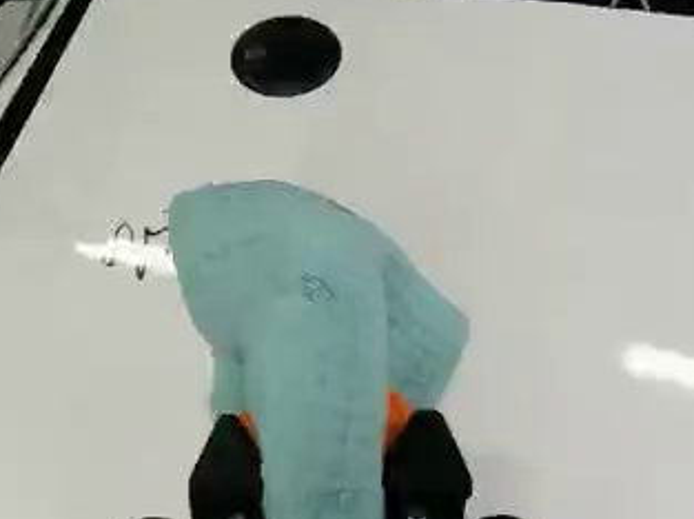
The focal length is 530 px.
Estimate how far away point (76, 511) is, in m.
0.300
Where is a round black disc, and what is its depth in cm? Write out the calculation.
Location: (284, 54)
Endpoints: (231, 56), (340, 56)
Apparent size = 340 − 231 = 109 px
Physical size ≈ 8.9 cm
Distance from the camera = focal length × physical size ÷ apparent size = 530 × 8.9 ÷ 109 = 43.3 cm
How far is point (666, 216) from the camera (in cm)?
35.8
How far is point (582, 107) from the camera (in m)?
0.397
